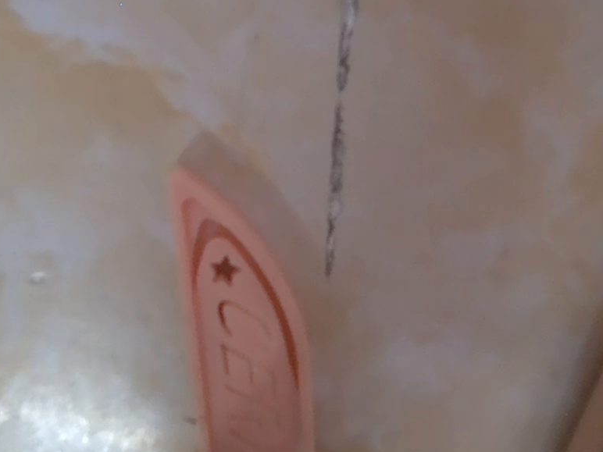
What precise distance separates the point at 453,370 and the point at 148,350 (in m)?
0.052

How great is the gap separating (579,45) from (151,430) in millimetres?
88

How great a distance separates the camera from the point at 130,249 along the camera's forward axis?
0.264 feet

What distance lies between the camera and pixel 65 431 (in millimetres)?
88

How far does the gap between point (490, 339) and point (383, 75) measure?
0.146ft

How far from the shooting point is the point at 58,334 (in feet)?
0.272

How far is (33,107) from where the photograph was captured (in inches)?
2.89

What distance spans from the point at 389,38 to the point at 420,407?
0.057 meters

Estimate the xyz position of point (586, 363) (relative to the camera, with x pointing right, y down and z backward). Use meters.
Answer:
(0.047, 0.022, -0.093)

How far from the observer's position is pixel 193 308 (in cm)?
8.4

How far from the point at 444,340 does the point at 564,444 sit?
0.030 meters

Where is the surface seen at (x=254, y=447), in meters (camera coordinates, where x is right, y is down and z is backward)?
(-0.009, 0.036, -0.090)

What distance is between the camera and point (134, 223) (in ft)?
0.260

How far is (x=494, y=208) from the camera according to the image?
0.276 feet

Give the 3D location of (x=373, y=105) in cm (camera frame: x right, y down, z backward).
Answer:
(1.0, -1.6, -7.8)

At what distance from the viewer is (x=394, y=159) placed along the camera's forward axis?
81mm

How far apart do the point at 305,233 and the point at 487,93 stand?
33 millimetres

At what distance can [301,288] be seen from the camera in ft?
0.278
